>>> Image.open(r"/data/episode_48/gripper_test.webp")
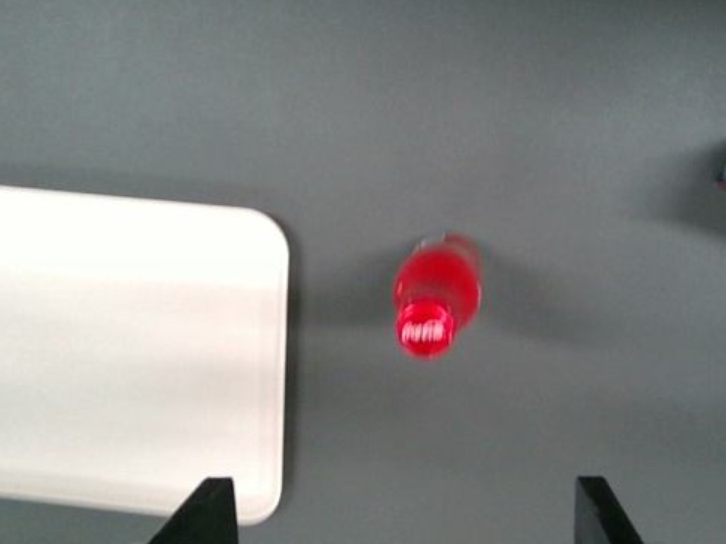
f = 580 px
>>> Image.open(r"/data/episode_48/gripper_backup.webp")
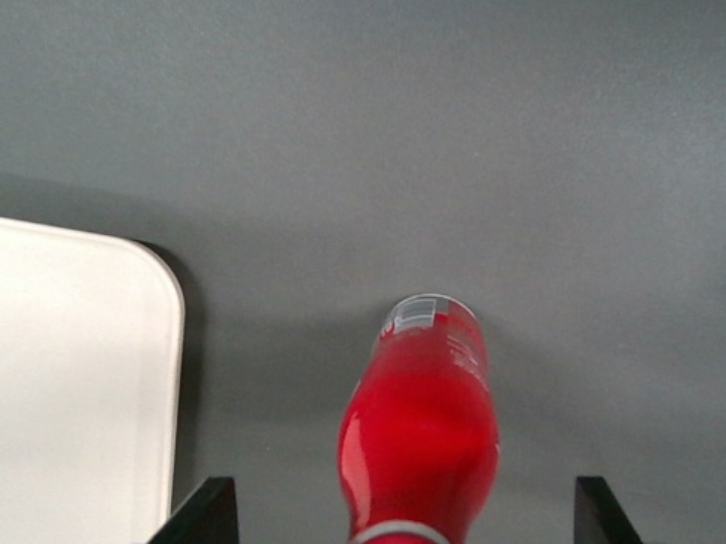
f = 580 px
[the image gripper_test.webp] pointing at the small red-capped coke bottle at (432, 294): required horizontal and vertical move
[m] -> Correction is 0.007m right and 0.034m up.
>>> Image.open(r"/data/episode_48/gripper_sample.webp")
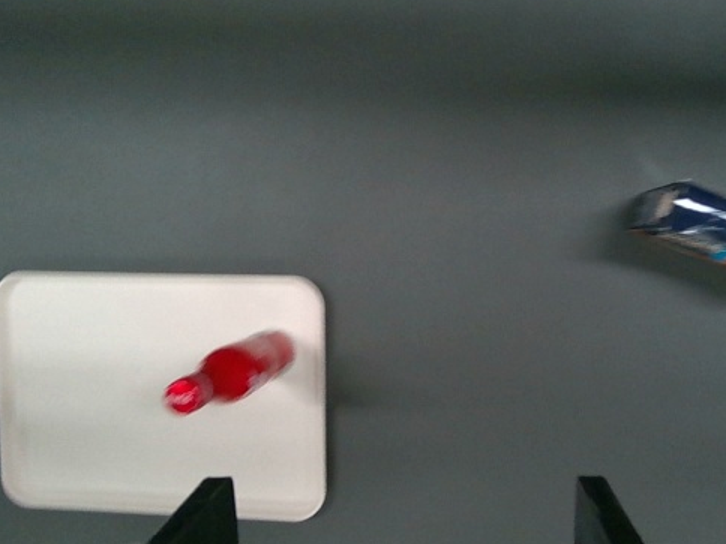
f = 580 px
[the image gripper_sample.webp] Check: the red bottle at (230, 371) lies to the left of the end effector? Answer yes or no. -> Yes.
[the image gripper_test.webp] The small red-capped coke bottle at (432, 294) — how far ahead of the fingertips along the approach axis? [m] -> About 0.138m along the axis.
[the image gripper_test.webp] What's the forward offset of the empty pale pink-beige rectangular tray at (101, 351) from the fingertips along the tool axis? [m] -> 0.320m forward.
